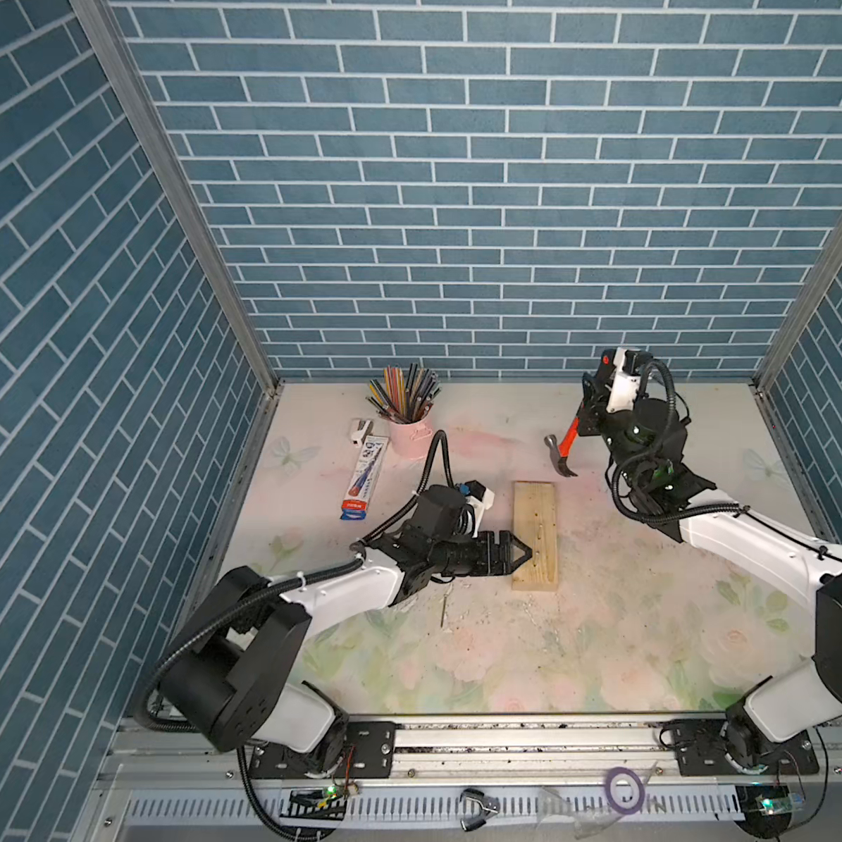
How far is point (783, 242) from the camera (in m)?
0.998
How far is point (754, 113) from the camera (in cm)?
82.6
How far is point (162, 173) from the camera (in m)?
0.863
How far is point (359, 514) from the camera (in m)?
0.999
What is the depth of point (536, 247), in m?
1.001
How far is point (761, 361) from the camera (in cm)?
123.8
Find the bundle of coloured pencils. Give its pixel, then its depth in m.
(399, 395), 1.044 m
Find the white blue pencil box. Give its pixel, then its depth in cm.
(356, 499), 101.2 cm
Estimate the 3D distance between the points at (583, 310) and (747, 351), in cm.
41.7
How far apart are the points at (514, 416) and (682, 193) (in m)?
0.551
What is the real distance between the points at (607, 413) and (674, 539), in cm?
19.3
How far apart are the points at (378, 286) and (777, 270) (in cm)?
81.2
